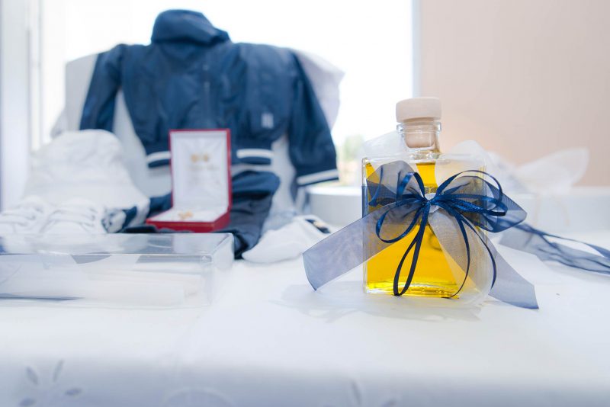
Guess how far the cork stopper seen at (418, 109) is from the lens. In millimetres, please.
264 millimetres.

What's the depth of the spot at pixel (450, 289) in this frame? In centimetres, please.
27.6 centimetres.

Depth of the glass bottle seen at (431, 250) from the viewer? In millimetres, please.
273 millimetres.

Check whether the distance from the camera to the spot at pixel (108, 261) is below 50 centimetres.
Yes.

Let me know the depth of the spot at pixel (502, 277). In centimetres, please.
27.6 centimetres.

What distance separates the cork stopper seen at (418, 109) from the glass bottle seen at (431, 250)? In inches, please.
3.5 inches.

